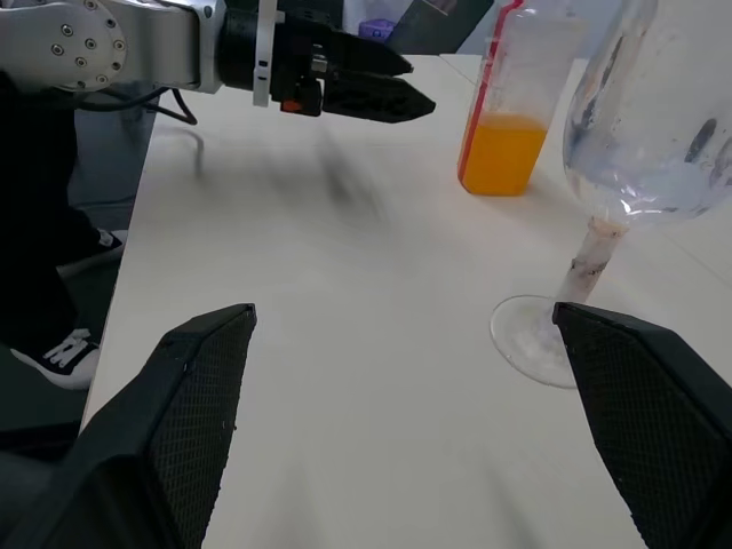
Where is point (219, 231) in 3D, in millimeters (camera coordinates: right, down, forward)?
(-97, -30, 316)

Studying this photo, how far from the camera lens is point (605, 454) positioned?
0.083 meters

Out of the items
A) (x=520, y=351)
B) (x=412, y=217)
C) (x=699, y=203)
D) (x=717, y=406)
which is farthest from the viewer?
(x=412, y=217)

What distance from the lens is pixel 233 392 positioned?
0.291 ft

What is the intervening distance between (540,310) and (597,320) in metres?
0.209

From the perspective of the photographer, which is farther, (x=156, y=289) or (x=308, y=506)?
(x=156, y=289)

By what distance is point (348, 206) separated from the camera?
355 mm

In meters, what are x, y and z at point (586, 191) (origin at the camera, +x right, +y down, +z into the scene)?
(0.091, -0.033, 0.177)

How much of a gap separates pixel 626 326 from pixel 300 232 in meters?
0.263

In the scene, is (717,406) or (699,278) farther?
(699,278)

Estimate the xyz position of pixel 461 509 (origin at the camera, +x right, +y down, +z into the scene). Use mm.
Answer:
(44, 99, 188)

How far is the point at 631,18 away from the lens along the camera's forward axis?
0.141 metres

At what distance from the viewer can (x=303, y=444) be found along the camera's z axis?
20.4 centimetres

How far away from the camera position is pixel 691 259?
0.344 metres

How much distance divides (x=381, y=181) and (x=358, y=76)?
0.107 metres

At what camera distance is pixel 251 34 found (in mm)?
285

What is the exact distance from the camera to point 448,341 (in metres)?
0.257

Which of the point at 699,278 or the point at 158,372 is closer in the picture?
the point at 158,372

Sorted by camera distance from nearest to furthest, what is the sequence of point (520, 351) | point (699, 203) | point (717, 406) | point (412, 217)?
point (717, 406) → point (699, 203) → point (520, 351) → point (412, 217)

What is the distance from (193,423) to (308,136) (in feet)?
1.330

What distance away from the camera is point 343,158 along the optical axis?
41.4cm

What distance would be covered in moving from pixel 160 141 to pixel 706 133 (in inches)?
15.78
